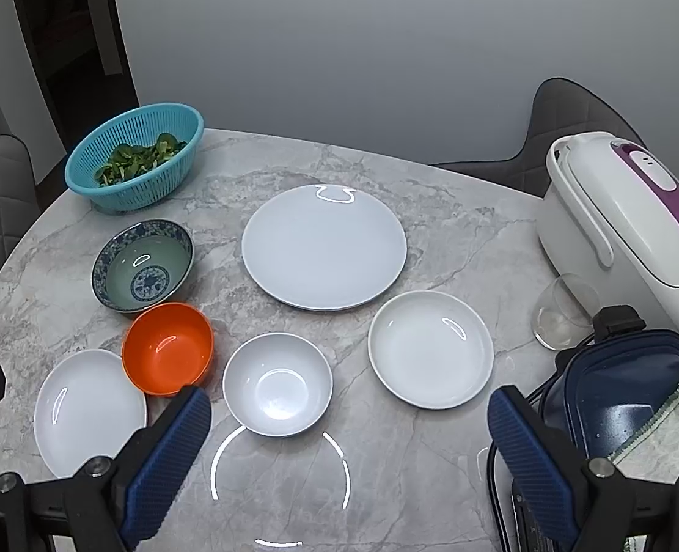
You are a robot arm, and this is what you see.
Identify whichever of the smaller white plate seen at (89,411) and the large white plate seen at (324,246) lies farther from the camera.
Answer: the large white plate
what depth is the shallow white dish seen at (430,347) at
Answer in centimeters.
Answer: around 43.9 centimeters
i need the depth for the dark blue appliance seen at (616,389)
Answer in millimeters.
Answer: around 240 millimeters
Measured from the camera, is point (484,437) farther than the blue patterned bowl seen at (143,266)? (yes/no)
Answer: no
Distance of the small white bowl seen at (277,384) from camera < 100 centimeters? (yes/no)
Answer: yes
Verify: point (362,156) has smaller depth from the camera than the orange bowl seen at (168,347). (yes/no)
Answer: no
